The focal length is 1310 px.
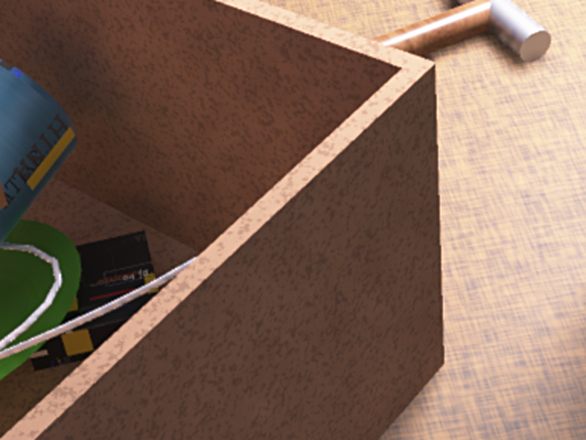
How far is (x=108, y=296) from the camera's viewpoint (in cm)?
80.1

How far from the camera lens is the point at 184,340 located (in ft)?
1.783

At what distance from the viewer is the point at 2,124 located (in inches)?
29.17

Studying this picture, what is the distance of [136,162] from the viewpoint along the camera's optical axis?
2.768ft

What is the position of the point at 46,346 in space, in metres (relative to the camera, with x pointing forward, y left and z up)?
(0.786, 0.149, -0.077)

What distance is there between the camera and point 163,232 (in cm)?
87.7

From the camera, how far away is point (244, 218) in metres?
0.563

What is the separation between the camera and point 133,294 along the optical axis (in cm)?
66.3

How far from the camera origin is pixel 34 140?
752mm

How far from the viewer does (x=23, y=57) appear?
85.4 centimetres
